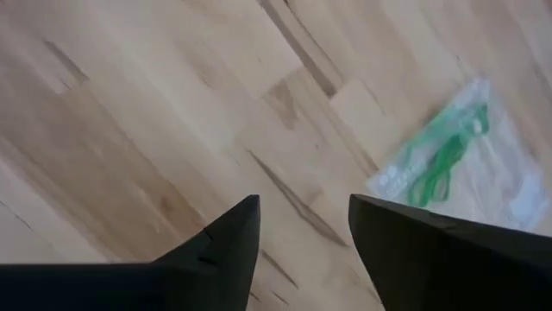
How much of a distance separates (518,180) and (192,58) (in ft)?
0.98

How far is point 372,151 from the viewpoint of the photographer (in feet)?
0.69

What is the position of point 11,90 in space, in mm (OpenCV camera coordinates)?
(-138, -35, 144)

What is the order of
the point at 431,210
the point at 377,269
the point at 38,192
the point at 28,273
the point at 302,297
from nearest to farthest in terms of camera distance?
the point at 28,273 < the point at 377,269 < the point at 38,192 < the point at 302,297 < the point at 431,210

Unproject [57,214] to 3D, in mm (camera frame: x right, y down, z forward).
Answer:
(-116, 30, 146)

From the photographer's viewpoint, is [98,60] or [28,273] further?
[98,60]

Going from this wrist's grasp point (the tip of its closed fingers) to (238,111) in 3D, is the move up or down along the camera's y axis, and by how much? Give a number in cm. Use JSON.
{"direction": "up", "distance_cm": 4.8}

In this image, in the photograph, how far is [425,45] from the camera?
23.4 cm

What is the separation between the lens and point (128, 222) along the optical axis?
0.511ft

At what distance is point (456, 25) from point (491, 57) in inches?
1.88

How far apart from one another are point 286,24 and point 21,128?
0.17 m

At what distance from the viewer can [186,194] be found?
166mm

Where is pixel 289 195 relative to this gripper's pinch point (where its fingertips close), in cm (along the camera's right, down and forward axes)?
(-0.3, 0.7, 7.7)

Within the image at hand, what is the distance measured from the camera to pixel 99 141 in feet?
0.51

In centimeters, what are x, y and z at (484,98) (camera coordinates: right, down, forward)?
(18.7, -5.3, 25.1)

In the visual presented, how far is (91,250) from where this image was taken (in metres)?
0.15

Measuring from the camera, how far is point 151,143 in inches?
6.40

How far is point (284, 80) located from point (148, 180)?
0.11 metres

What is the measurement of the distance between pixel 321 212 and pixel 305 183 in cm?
2.3

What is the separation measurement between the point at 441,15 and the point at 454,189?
0.15 m

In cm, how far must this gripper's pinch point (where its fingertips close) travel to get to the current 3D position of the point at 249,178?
7.6

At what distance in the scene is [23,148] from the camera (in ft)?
0.47

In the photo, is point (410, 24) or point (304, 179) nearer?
point (304, 179)

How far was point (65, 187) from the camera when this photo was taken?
14.8 cm

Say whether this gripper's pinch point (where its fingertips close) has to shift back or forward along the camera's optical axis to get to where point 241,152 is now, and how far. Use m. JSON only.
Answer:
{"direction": "forward", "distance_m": 0.070}

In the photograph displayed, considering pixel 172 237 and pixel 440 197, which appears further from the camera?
pixel 440 197

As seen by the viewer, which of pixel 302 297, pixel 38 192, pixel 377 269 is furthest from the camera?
pixel 302 297
